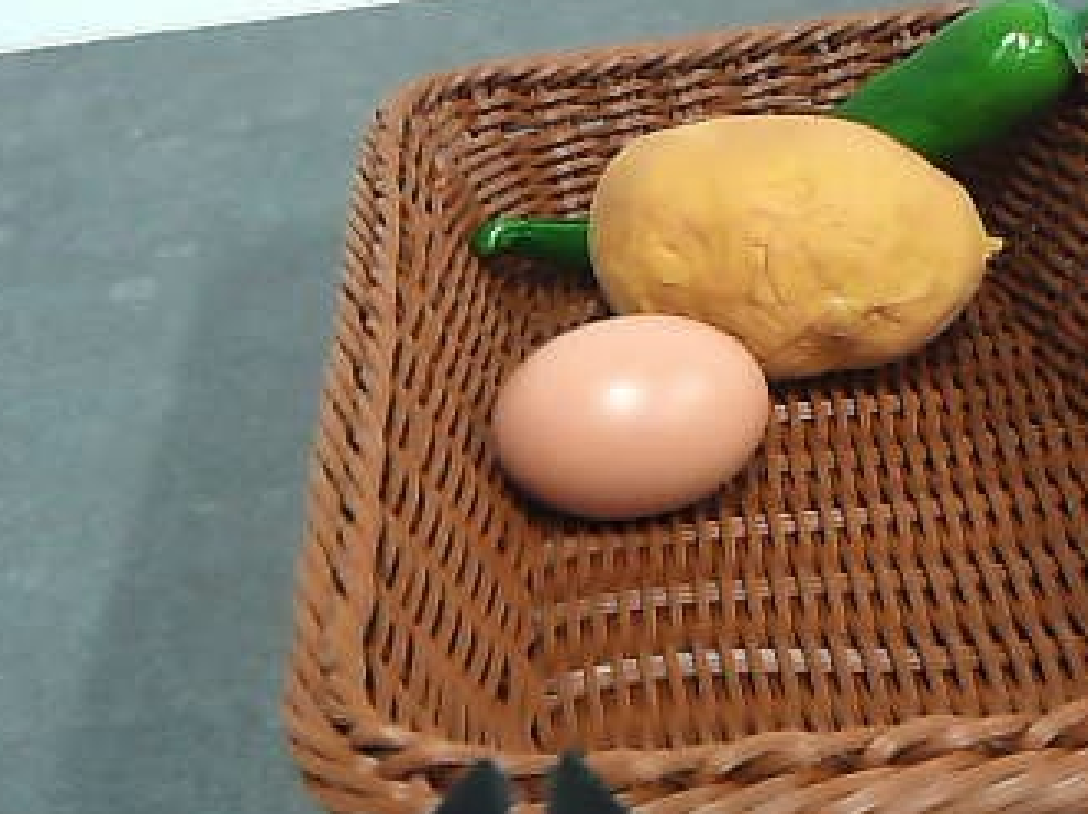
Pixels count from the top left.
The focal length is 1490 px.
Trimming one side off the image so that the knobbly orange-yellow fruit located at (792, 242) stays in, which side goes, the left or right?
Left.
Going sideways from the right border of the picture to the green chili pepper located at (964, 77), would the path cross the pale pink egg-shaped fruit located at (634, 410)'s horizontal position?
No.
If you slide a sheet of paper down over the printed photo from its top edge, which of the green chili pepper located at (964, 77) or the knobbly orange-yellow fruit located at (792, 242) gets hidden first?
The green chili pepper.
If the knobbly orange-yellow fruit located at (792, 242) and the green chili pepper located at (964, 77) traded places, would the knobbly orange-yellow fruit located at (792, 242) end up to the left or right of the green chili pepper located at (964, 77)?
Right.
